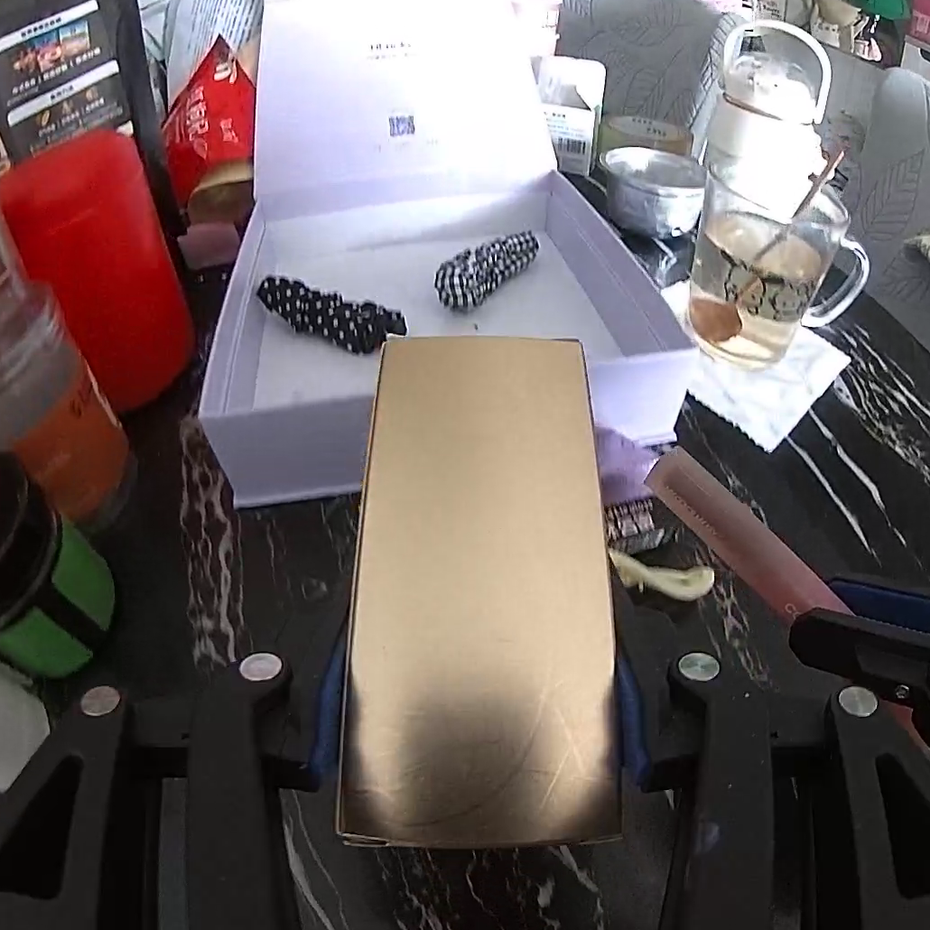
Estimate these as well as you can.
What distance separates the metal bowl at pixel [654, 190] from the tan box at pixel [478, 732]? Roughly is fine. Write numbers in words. thirty-nine centimetres
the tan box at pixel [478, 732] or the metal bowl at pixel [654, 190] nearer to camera the tan box
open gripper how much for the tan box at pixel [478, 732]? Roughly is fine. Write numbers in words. four centimetres
